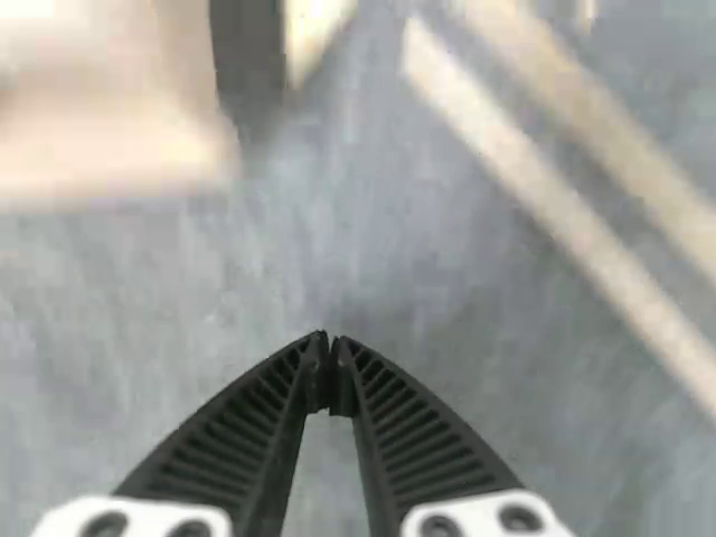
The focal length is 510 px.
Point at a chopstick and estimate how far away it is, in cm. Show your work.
Pixel: (559, 200)
Edge pixels: (548, 233), (584, 200)
Size in pixels = √((584 − 548)² + (233 − 200)²) = 49 px
Real size ≈ 1.4 cm
Depth = focal length × real size ÷ size in pixels = 510 × 1.4 ÷ 49 = 14.6 cm
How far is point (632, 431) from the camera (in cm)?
14.9
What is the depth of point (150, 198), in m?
0.156
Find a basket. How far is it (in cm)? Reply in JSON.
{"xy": [106, 106], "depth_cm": 15.8}
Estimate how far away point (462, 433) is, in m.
0.093
